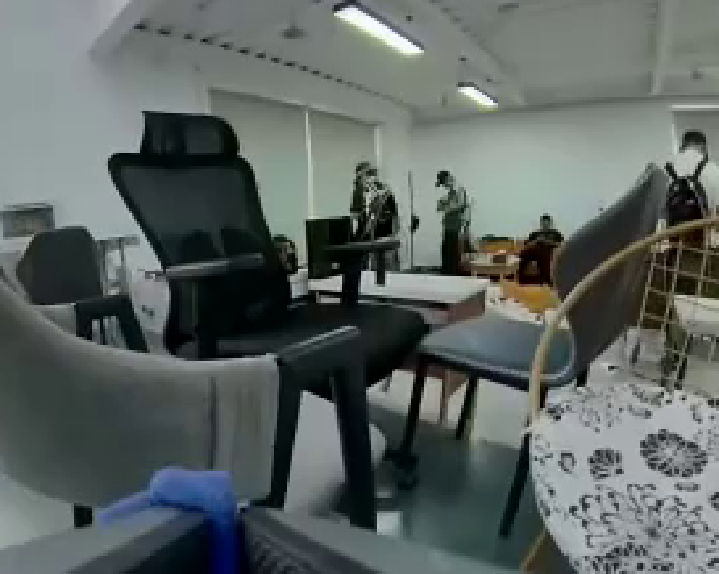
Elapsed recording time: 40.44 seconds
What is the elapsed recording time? 40.44 seconds
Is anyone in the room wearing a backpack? Yes, a person at the right.
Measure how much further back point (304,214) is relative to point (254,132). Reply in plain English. 2.5ft more distance.
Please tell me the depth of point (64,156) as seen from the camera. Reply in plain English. The camera is 8.0ft from point (64,156).
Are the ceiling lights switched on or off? The ceiling lights are switched on.
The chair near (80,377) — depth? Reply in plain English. Roughly 0.6ft.
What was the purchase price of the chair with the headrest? The photo cannot show that.
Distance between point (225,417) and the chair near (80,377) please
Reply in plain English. They're about 0.3ft apart.
